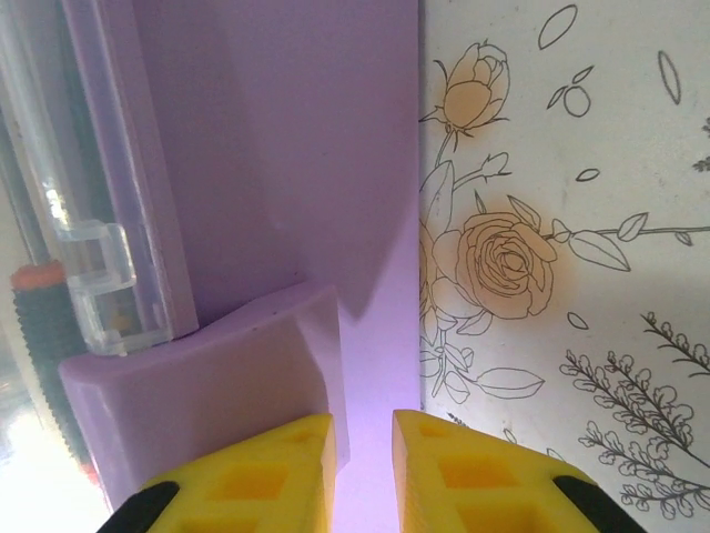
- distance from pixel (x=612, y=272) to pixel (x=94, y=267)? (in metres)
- Close to 0.092 metres.
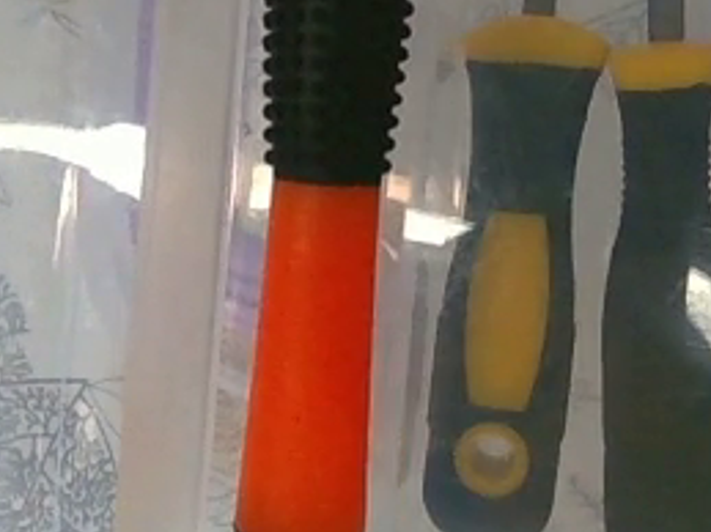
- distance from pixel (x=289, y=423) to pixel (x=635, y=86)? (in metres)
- Close to 0.055 metres.
